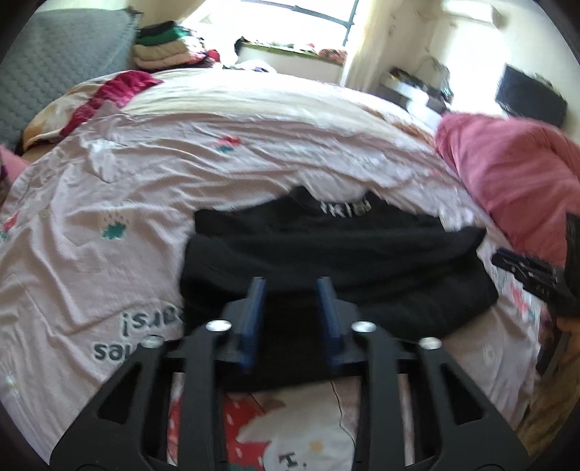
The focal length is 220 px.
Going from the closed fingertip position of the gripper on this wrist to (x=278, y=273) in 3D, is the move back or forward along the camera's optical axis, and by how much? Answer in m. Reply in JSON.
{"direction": "forward", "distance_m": 0.053}

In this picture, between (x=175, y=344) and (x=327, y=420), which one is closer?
(x=175, y=344)

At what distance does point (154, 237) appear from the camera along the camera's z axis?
226mm

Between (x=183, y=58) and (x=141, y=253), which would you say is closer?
(x=141, y=253)

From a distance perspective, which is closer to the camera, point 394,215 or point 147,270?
point 147,270

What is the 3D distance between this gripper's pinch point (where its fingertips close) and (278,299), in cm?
3.7

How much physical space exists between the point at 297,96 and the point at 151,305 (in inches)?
38.75

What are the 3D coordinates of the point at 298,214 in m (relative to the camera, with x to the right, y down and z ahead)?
(0.012, -0.022, 0.299)

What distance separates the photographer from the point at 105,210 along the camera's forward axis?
0.227 metres

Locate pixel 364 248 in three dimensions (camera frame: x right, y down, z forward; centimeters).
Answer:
(8.0, 1.8, 22.8)

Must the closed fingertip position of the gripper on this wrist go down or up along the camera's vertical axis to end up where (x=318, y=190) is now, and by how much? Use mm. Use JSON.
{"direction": "up", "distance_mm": 103}

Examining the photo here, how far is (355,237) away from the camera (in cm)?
23.5

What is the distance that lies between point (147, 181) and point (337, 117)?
0.672m

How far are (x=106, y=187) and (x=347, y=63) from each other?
2.954m

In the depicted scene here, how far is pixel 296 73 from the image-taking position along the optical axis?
7.370ft

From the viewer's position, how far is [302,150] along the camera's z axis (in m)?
0.458

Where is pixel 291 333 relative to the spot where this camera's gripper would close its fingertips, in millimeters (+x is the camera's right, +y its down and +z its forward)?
(2, 41, 23)

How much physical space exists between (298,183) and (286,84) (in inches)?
39.07

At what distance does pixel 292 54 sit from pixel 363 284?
285.8 centimetres

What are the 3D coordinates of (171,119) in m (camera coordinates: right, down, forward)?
(-0.290, -0.275, 0.443)

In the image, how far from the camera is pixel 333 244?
0.222m

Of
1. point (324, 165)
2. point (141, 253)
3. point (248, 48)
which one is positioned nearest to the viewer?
point (141, 253)

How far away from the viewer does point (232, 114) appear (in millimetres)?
512

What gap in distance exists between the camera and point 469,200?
1.729 ft

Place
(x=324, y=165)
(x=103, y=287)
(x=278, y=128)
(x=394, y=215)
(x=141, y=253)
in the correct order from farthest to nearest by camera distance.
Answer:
(x=278, y=128)
(x=324, y=165)
(x=394, y=215)
(x=141, y=253)
(x=103, y=287)

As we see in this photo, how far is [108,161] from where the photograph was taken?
304mm

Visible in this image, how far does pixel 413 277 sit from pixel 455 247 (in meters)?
0.108
